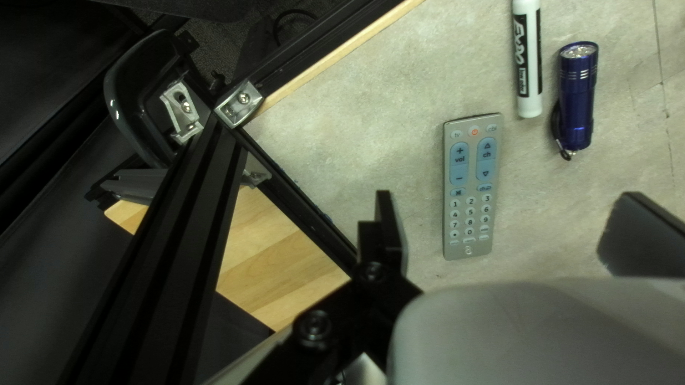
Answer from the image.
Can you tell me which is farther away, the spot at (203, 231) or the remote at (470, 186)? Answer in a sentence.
The remote at (470, 186) is further away.
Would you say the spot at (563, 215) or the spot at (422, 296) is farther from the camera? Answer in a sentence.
The spot at (563, 215) lies farther out.
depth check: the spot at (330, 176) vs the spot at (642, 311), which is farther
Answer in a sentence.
The more distant is the spot at (330, 176).
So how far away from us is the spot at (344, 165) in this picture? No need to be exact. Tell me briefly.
About 34 centimeters.
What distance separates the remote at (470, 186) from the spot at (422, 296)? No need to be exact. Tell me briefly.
Close to 27 centimeters.
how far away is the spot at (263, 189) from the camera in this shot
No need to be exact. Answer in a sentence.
It's roughly 32 centimeters from the lens.
